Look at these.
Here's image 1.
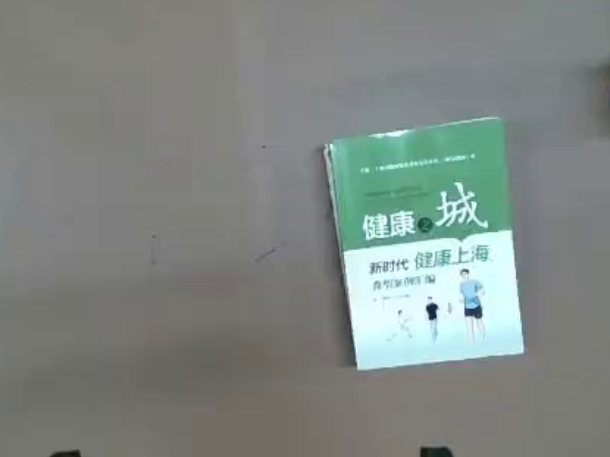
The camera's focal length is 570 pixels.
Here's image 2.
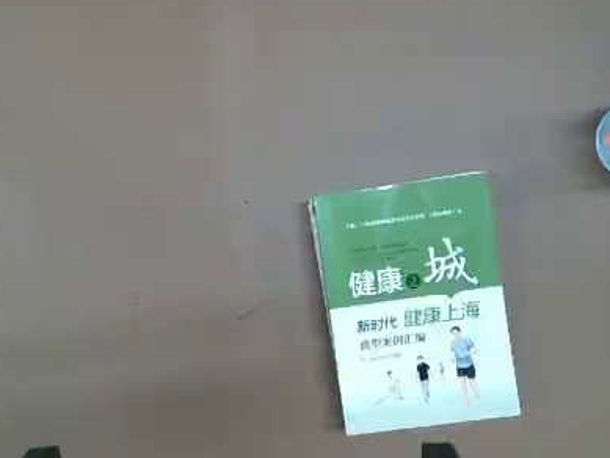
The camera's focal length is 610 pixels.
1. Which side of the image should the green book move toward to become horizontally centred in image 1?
left
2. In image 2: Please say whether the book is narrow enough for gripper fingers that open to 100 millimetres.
no
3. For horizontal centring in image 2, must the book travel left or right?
left
